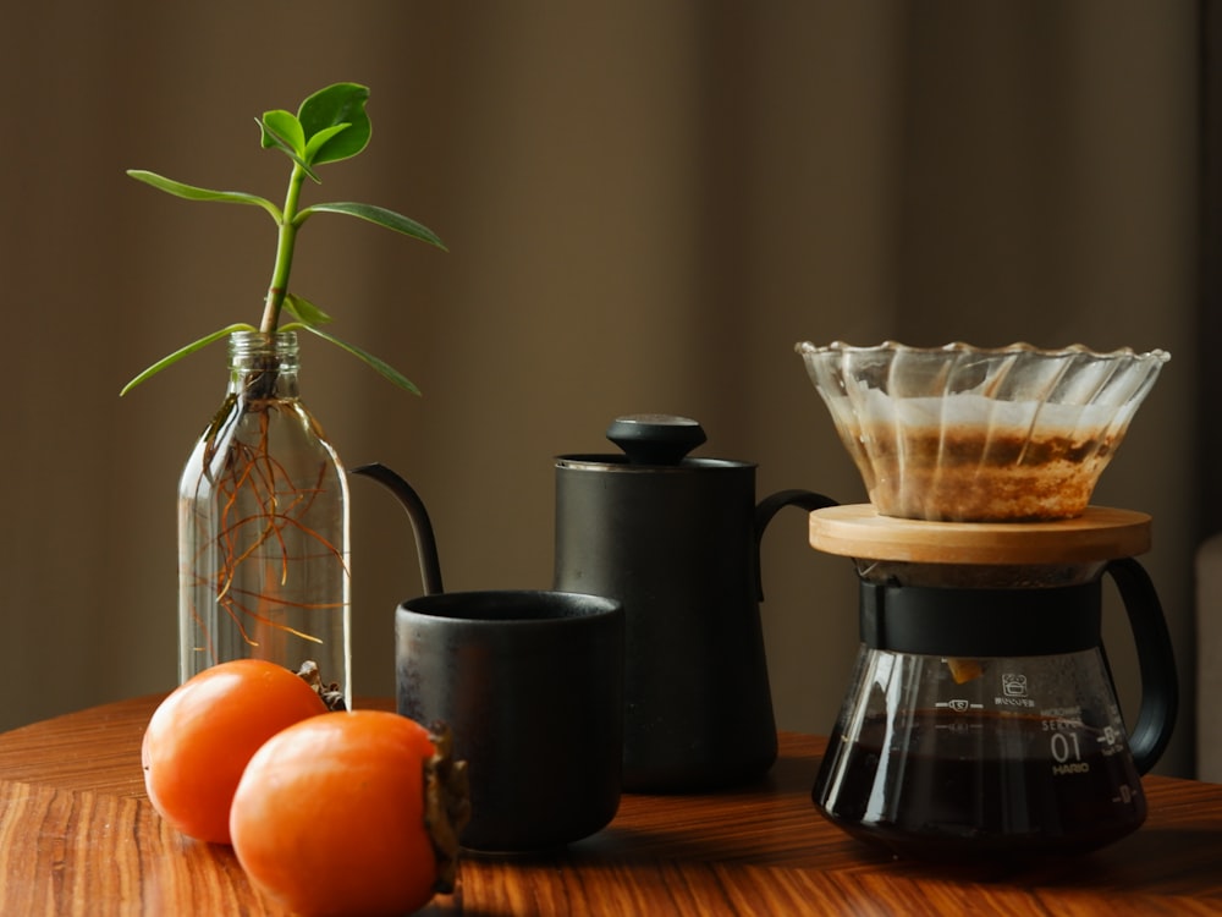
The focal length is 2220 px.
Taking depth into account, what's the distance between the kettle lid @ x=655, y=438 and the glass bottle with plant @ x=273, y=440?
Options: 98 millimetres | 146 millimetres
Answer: 146 millimetres
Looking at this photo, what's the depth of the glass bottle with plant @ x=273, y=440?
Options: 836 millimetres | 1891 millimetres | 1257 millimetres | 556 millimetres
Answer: 836 millimetres
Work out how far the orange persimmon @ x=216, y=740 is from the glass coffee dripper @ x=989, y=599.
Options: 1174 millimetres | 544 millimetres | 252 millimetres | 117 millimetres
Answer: 252 millimetres
